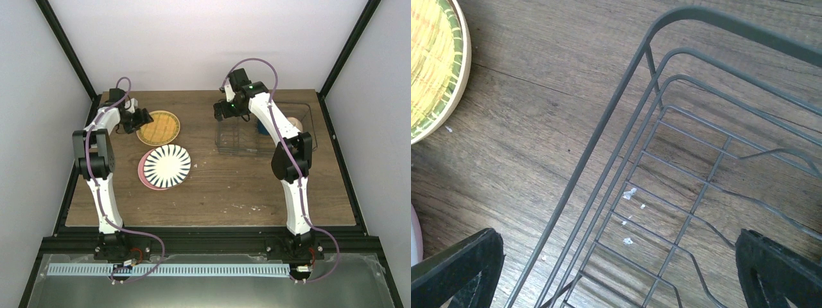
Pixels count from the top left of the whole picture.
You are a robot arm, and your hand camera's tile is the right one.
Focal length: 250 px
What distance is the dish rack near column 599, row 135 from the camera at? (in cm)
13.1 centimetres.
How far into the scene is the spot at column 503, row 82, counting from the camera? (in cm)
26.4 centimetres.
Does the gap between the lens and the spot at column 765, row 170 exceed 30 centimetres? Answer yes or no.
No.
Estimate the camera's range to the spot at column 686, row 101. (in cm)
23.5 centimetres.
